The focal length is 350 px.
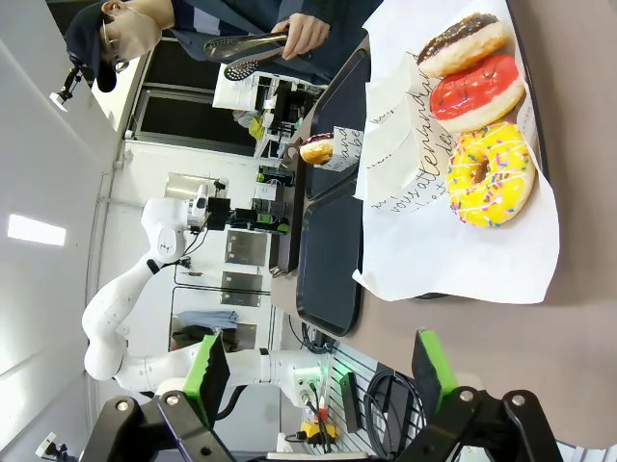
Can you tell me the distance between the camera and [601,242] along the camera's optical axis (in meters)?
0.171

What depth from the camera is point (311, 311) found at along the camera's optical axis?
2.186 ft

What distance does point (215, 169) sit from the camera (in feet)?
8.837

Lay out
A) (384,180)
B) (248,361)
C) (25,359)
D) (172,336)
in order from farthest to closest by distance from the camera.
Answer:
1. (172,336)
2. (25,359)
3. (248,361)
4. (384,180)

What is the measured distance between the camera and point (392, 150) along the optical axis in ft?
1.103

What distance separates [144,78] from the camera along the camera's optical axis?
8.645 ft

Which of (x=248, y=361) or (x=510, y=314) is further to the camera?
(x=248, y=361)

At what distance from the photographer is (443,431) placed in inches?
2.85

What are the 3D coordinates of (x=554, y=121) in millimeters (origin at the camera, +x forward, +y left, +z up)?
(207, -190, 91)

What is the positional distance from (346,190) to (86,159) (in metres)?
2.403

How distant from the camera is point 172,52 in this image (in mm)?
2671

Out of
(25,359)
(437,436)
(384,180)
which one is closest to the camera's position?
(437,436)

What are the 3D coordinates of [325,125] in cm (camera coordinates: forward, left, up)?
(65.6, -4.3, 22.6)

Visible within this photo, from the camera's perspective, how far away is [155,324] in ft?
8.029

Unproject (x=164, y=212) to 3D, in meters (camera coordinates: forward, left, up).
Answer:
(0.830, 0.346, 0.074)

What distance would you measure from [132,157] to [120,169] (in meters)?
0.145

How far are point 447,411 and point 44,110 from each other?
7.770 feet

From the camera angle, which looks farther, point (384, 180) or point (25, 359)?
point (25, 359)

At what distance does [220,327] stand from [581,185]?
8.263 ft

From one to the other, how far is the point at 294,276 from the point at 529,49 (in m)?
0.657

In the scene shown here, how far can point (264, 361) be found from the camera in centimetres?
86.4

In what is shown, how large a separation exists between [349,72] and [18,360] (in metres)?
2.337

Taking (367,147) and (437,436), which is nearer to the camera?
(437,436)
